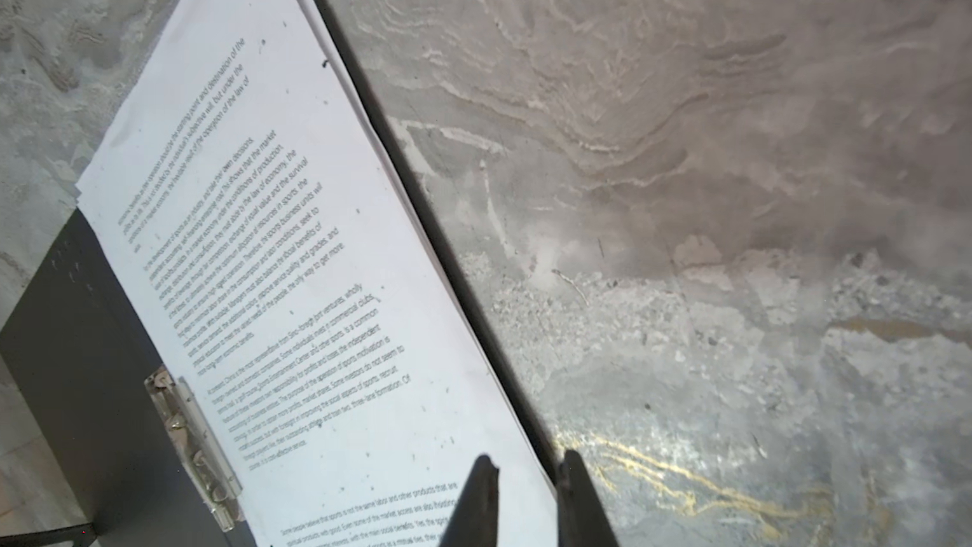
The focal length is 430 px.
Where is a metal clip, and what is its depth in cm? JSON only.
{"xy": [196, 446], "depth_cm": 25.4}
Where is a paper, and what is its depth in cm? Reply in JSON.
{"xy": [247, 208], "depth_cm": 19.1}
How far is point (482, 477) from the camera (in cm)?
8.2
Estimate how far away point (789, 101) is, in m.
0.100
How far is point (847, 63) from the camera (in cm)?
9.5
